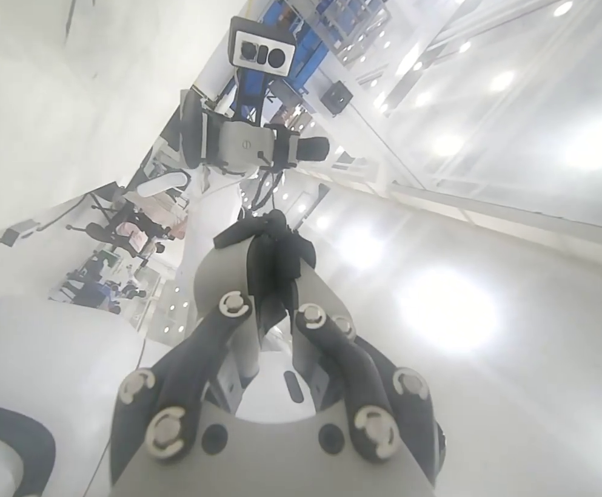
Question: How far does point (493, 264) lie from the point of view of this shot in feet? Roughly is fine. Just the number.
Answer: 8

Question: Let me check the distance from point (406, 147) to point (594, 232). Use feet. Roughly is fine. Just the number.
Answer: 10

Question: Need the farther of point (594, 232) and point (487, 198) from the camera.
Answer: point (487, 198)

Question: Give me the range from the camera to point (406, 147). Use feet. Roughly is fine. Just the number.
Answer: 14

Question: Quick one: depth of point (386, 221) in feet? Roughly is fine. Just the number.
Answer: 14

Question: Is it the case that point (11, 21) is closer to the camera than point (461, 111)?
Answer: Yes

Question: Could you tell me how far apart point (386, 221) and point (461, 111) really are in feet? Roughly is fine. Just the number.
Answer: 6

